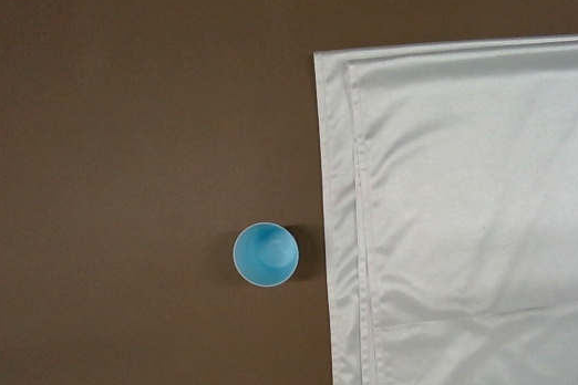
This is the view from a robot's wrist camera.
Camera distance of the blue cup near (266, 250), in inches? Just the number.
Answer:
23.1
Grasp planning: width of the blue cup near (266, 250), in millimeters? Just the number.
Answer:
87
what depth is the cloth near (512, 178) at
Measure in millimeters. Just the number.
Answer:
576
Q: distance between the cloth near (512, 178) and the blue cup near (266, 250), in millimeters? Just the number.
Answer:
346
